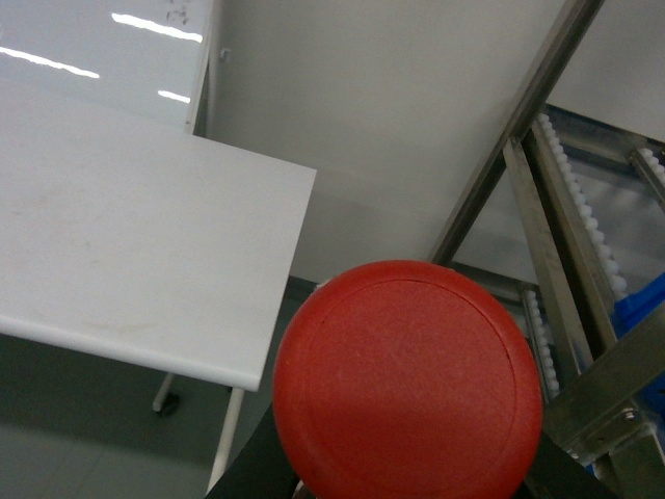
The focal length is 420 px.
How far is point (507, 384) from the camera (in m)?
0.061
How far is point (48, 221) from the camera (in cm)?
53.2
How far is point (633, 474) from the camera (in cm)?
45.9
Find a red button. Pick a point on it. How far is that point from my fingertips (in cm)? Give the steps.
Where the fingertips would meet: pixel (375, 350), depth ≈ 10.0 cm
Red button: pixel (407, 392), depth ≈ 6.3 cm
Ahead = object depth − fingertip depth = 6.3 − 10.0 = -3.7 cm
Right of the fingertips ≈ 0.2 cm
Down from the fingertips ≈ -0.2 cm
Straight-line distance = √(ahead² + right² + down²) = √((-3.7)² + 0.2² + (-0.2)²) = 3.7 cm
